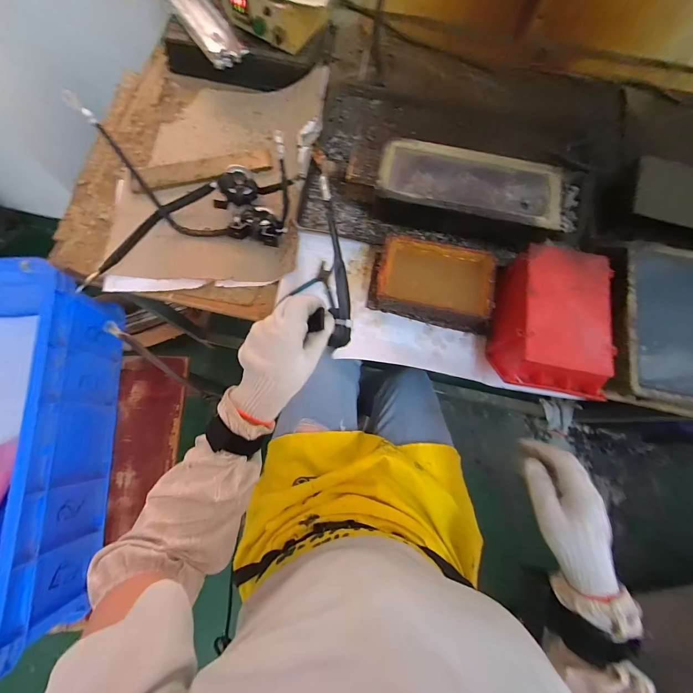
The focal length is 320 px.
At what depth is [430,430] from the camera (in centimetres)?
63.6

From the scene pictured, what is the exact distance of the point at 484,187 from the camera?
56.8 centimetres

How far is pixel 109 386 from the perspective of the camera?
65.9cm

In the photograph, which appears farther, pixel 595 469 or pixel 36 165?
pixel 595 469

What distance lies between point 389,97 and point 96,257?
29.81 inches

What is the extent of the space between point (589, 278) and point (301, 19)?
2.597ft

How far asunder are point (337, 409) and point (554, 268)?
43.7cm

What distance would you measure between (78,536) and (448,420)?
1.405 m

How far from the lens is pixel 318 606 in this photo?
21.9 centimetres

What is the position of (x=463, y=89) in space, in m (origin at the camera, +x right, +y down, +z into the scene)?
(0.286, -0.630, 0.779)

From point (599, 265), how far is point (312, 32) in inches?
31.27

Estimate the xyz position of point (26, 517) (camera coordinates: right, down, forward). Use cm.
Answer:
(-46.2, 24.7, 45.9)

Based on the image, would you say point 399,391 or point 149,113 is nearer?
point 399,391

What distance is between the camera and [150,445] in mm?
657

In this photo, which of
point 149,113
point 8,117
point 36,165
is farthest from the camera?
point 36,165

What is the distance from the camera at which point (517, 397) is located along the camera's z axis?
137.1 cm

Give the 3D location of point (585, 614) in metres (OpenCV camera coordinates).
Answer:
(0.244, 0.274, 0.325)

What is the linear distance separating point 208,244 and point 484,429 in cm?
138.3

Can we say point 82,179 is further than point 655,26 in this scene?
No

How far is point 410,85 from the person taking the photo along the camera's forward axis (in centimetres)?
78.2

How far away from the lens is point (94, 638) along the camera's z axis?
215 mm

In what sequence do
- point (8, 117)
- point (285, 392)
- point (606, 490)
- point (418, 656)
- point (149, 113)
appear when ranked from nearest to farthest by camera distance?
point (418, 656) < point (285, 392) < point (149, 113) < point (8, 117) < point (606, 490)

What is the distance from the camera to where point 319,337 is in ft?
1.144
